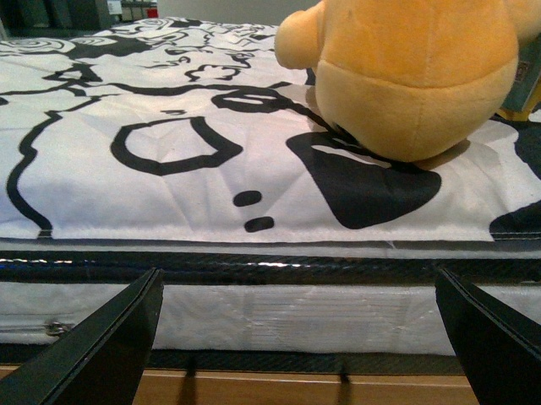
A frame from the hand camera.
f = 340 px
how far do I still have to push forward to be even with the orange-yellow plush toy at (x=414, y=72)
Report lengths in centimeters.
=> 8.5cm
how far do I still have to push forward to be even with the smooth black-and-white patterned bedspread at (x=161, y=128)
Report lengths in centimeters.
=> 13.4cm
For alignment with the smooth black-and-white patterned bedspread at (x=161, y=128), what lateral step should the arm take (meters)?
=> left by 0.078m
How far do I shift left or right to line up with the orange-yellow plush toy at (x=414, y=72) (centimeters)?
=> right by 5.7cm
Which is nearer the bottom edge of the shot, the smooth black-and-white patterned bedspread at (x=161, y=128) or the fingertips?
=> the fingertips
